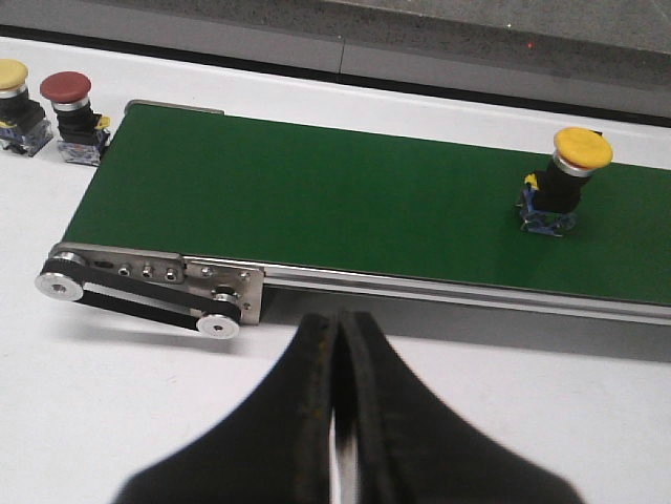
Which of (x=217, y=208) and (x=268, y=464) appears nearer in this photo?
(x=268, y=464)

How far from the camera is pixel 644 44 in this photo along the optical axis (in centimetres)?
55.5

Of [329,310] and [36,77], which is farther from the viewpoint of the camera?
[36,77]

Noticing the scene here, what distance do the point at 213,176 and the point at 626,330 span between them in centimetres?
34.9

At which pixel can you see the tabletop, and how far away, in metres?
(127, 421), 0.322 metres

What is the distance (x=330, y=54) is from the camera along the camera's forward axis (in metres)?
0.583

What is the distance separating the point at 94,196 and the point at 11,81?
0.149m

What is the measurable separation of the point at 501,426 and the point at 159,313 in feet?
0.797

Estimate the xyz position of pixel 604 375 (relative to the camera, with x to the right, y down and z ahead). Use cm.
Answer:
(20.1, 11.0, 39.0)

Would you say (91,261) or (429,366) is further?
(429,366)

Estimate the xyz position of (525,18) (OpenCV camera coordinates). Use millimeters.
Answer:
(205, -227, 561)

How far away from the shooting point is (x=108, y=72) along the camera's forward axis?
558mm

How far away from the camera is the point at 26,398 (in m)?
0.323

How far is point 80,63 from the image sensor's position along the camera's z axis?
563 mm

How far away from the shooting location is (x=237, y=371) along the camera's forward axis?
13.92 inches

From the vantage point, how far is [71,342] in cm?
35.2

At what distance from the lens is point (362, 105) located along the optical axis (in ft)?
1.908

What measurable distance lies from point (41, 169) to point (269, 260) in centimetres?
25.7
